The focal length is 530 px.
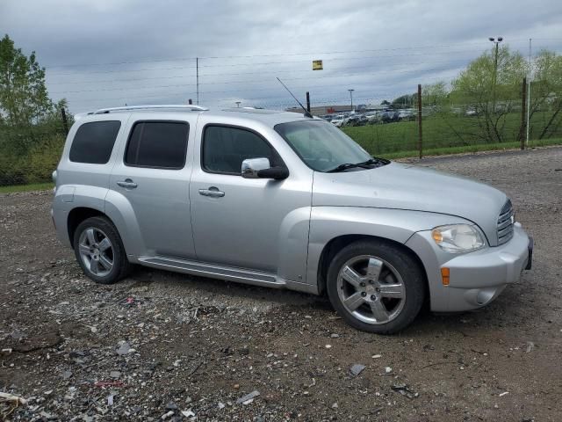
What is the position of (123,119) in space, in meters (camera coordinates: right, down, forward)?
(-1.66, -0.96, 5.57)

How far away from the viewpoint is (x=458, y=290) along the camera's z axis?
3887 millimetres

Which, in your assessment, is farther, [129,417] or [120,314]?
[120,314]

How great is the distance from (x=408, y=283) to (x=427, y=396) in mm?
894

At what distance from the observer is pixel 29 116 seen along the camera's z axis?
19.4m

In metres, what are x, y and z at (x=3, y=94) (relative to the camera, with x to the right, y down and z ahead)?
(-10.17, -4.26, 19.39)

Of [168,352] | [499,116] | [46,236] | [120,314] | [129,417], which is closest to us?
[129,417]

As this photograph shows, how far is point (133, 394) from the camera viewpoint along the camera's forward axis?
11.5 feet

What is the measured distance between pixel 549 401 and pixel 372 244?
5.09ft

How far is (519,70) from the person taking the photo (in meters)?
20.9

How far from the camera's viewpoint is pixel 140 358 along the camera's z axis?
3992 mm

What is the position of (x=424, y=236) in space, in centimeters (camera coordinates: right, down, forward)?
(105, 19, 389)

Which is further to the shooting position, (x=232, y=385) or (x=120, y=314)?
(x=120, y=314)

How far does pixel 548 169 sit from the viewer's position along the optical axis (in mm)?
12195

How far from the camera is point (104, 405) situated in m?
3.38

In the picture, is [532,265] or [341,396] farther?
[532,265]

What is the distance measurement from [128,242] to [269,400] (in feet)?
8.81

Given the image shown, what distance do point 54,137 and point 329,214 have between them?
15.3 meters

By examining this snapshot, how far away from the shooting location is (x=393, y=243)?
13.3ft

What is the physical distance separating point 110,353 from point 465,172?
10.4m

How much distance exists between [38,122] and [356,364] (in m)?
17.0

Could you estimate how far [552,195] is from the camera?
917 centimetres

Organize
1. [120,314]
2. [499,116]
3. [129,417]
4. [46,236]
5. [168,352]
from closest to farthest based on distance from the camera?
[129,417] → [168,352] → [120,314] → [46,236] → [499,116]
